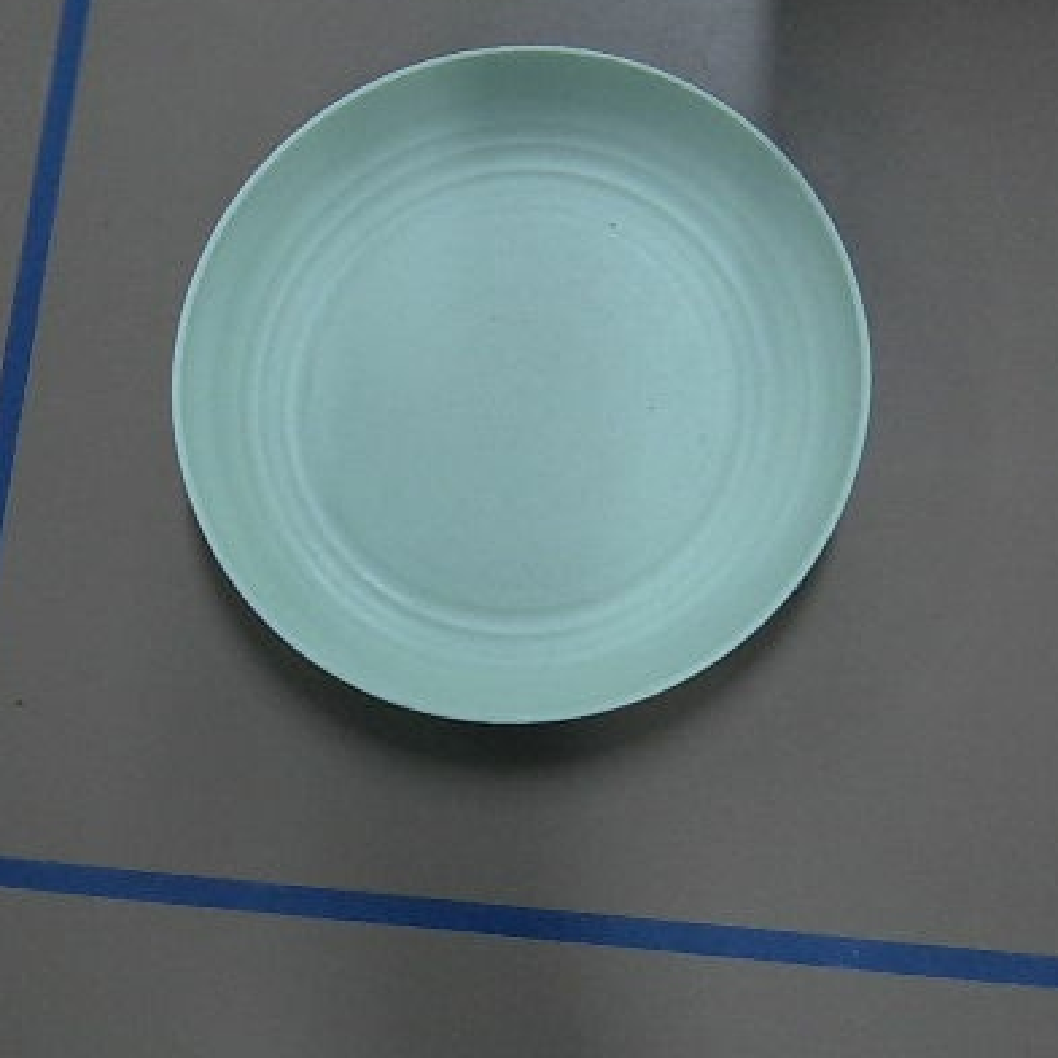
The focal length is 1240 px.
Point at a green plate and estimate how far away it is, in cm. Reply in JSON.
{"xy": [520, 380], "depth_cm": 43.7}
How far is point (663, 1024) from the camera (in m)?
0.418
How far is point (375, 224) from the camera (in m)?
0.444
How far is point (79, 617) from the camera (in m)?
0.439
